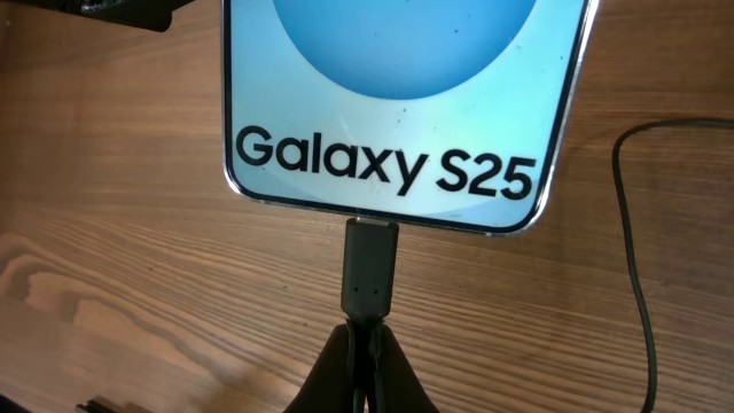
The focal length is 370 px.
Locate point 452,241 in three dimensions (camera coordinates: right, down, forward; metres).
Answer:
(0.076, 0.031, 0.319)

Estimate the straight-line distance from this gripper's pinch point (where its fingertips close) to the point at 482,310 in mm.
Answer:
236

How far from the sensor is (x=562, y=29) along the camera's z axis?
2.44 inches

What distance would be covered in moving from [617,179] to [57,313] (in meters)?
0.696

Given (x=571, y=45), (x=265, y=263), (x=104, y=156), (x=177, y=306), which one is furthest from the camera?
(x=104, y=156)

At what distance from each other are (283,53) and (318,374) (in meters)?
0.061

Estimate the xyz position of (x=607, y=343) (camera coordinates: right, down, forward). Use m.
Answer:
(0.177, 0.100, 0.267)

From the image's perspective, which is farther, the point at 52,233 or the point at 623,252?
the point at 52,233

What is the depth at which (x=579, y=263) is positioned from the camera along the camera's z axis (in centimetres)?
27.9

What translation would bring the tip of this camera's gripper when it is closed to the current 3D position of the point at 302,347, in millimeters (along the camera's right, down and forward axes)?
(-60, 104, 270)

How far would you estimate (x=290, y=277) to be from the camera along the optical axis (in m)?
0.379

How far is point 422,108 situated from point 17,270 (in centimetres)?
76.1

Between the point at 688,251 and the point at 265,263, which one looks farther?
the point at 265,263

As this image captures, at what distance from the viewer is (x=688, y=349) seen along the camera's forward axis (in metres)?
0.249

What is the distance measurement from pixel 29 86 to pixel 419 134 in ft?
2.691

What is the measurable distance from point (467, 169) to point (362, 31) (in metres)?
0.032

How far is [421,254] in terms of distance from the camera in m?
0.328

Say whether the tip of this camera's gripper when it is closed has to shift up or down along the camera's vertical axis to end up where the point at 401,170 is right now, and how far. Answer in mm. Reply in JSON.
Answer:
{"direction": "up", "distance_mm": 42}

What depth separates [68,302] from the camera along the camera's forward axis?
519 millimetres

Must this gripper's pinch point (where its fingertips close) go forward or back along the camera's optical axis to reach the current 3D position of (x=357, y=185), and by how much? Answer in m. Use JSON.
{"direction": "back", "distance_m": 0.018}

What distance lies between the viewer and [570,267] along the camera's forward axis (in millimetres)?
281

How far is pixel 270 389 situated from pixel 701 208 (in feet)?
1.296

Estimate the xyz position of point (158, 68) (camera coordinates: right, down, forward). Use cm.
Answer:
(-27.5, -18.5, 49.6)

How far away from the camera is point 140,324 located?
0.458 metres

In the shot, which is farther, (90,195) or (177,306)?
(90,195)

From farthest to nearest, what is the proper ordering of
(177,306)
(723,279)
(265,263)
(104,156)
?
(104,156)
(177,306)
(265,263)
(723,279)

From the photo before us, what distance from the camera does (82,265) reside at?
516 mm
